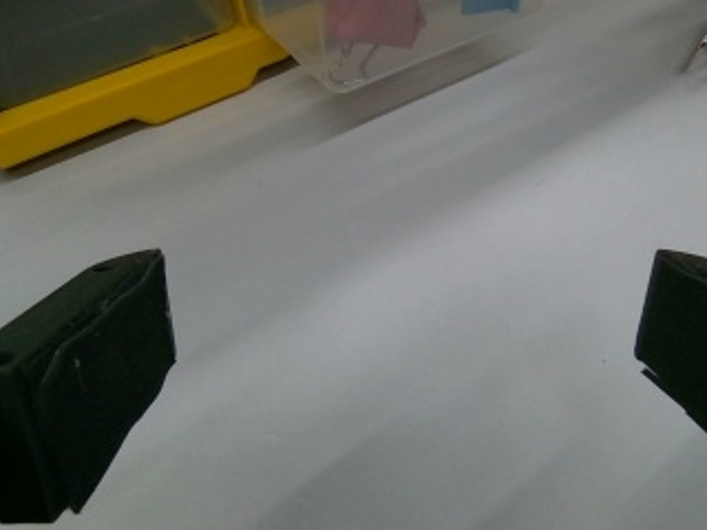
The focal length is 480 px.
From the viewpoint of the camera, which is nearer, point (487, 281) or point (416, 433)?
point (416, 433)

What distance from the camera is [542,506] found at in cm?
11.3

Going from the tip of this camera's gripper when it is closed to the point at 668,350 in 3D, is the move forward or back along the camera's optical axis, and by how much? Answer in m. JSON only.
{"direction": "back", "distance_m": 0.039}

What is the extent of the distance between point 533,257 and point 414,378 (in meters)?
0.060

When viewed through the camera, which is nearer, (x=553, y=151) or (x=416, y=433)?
(x=416, y=433)

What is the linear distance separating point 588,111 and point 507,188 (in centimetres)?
6.5

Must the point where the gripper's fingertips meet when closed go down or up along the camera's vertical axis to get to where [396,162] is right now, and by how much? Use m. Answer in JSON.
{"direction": "up", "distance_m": 0.050}

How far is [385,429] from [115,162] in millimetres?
170

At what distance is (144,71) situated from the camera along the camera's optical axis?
221 mm

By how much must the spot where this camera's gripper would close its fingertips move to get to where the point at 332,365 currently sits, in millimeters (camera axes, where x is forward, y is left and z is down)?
(30, 20, 22)

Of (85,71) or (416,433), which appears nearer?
(416,433)

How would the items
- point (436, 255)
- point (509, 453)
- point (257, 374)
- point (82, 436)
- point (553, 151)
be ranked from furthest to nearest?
point (553, 151) → point (436, 255) → point (257, 374) → point (509, 453) → point (82, 436)

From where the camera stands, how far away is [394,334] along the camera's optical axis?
0.482 ft

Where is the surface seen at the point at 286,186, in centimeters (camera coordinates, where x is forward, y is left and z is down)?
(19.5, 2.7, -3.2)

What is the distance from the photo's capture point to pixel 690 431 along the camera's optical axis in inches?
4.73

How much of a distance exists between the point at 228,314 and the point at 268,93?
0.429ft

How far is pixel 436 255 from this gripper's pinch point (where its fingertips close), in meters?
0.055

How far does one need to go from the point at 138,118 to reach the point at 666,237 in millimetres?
226

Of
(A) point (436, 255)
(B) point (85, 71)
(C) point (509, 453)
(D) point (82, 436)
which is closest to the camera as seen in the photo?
(D) point (82, 436)

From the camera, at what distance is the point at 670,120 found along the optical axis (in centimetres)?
19.8

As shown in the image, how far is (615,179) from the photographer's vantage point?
179 millimetres

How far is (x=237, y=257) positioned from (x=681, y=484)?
147 millimetres

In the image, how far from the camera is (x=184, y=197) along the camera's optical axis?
0.197 m

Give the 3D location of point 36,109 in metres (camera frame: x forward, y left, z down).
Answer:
(0.210, 0.136, -0.067)

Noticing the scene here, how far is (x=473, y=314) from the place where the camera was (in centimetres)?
14.8

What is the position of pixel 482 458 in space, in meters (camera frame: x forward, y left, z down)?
(0.121, -0.033, 0.050)

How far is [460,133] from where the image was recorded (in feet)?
0.674
